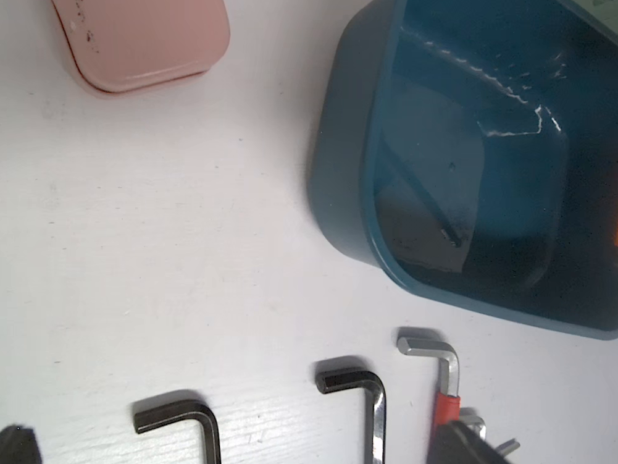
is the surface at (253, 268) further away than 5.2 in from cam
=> Yes.
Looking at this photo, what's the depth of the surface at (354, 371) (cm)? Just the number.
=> 26.5
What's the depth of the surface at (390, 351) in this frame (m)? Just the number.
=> 0.287
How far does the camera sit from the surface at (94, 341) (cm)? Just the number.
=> 18.6
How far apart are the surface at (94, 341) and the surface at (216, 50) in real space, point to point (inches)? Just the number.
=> 5.5
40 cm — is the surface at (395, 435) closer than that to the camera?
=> Yes.
